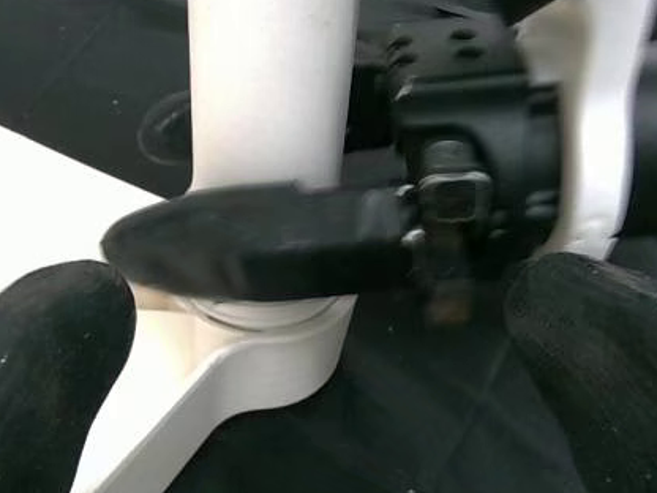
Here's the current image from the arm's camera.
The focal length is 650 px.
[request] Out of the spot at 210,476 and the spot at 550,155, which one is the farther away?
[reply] The spot at 210,476.
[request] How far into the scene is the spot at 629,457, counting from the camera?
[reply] Approximately 7.5 centimetres.
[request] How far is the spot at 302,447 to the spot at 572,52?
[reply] Approximately 13.3 centimetres.
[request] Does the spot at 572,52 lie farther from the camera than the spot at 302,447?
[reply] No.
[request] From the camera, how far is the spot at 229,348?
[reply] Approximately 18.0 centimetres.
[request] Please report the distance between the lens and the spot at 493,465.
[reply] Approximately 20.4 centimetres.
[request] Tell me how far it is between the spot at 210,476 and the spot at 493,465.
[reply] Approximately 8.7 centimetres.
